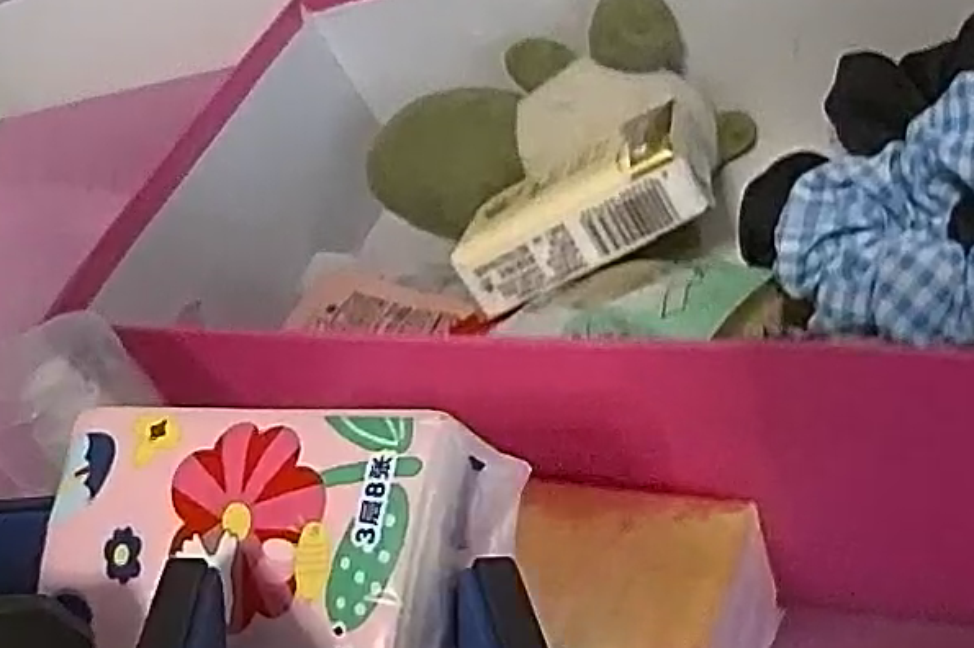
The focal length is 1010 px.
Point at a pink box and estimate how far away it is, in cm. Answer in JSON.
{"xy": [909, 481], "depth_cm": 16.2}
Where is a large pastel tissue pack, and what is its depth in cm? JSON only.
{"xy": [336, 526], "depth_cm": 12.1}
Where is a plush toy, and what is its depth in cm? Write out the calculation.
Location: (446, 149)
Edge pixels: (405, 220), (684, 68)
Span in the image = sqrt((684 - 405)^2 + (220 - 68)^2) = 318 px
Physical span ≈ 10.9 cm
Distance = focal length * physical span / span in the image = 1010 * 10.9 / 318 = 34.6 cm
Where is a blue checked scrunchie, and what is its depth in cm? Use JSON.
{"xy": [865, 231], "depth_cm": 21.4}
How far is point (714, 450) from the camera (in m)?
0.183
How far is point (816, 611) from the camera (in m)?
0.212
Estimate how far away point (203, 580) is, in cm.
11.2
